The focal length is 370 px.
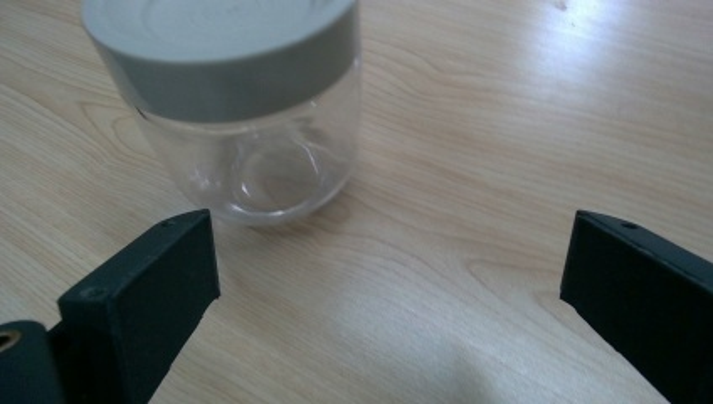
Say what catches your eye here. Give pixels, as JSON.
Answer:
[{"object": "glass jar", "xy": [244, 110]}]

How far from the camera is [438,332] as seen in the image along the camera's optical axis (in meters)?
0.13

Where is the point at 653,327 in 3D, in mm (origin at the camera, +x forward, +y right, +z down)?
(68, 56, 24)

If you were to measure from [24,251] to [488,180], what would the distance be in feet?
0.68

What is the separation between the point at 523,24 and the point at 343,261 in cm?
21.9

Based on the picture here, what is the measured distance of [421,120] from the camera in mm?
198

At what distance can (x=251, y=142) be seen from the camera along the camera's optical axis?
0.614 feet

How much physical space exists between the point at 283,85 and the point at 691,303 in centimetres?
9.4

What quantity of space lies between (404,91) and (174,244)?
6.73 inches

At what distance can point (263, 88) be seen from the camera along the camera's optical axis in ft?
0.30

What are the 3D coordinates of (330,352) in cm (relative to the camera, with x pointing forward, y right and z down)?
(12.9, -0.9, 5.3)

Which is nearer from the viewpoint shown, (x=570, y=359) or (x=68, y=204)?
(x=570, y=359)

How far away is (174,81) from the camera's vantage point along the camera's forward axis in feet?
0.29

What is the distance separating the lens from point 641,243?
7.1 cm

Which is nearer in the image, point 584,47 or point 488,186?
point 488,186

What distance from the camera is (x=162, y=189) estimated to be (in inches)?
6.78

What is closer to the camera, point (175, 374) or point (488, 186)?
point (175, 374)

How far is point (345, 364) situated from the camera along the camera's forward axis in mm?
127
